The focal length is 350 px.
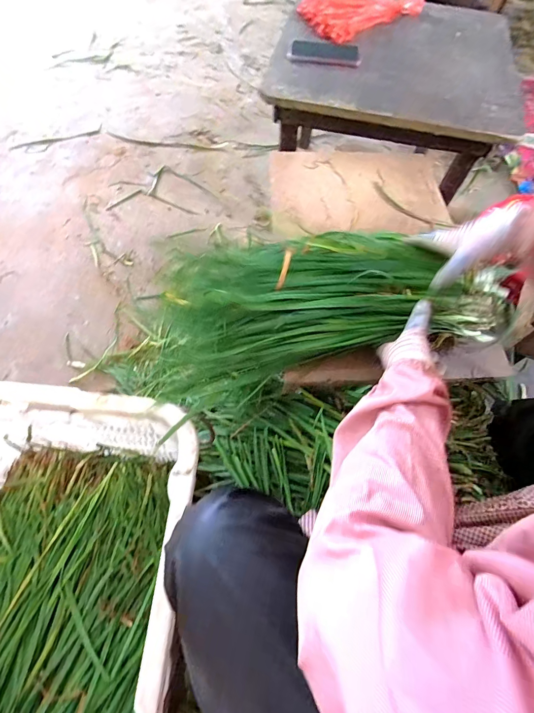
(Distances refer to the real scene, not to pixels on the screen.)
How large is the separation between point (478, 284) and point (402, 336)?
182 mm

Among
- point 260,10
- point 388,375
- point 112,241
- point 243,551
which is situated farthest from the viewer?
point 260,10

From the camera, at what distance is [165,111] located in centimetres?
137.4

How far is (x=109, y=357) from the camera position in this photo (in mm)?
883

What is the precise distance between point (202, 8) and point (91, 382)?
1.98m

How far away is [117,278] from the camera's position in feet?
3.31

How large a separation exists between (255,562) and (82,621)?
37.3 centimetres

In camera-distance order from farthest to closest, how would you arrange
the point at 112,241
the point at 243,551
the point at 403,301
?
the point at 112,241 > the point at 403,301 > the point at 243,551

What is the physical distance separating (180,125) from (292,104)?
0.82 meters

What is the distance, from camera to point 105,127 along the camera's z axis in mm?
1299

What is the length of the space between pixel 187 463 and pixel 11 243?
1047 mm

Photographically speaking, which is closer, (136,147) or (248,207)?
(248,207)

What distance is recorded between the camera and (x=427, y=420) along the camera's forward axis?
0.35m

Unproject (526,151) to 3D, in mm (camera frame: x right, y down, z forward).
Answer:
(1060, -839, 1415)

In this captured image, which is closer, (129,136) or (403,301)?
(403,301)

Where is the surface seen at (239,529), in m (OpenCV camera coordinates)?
(-0.028, 0.175, 0.351)

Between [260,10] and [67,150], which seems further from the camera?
[260,10]

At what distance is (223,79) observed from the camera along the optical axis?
152.4cm

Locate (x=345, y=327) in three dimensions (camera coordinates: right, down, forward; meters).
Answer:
(0.110, -0.041, 0.484)

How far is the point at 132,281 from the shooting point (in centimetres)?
101.0

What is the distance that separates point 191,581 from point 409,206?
0.72 m

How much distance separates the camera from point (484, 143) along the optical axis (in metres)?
0.77

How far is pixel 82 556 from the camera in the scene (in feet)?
1.87
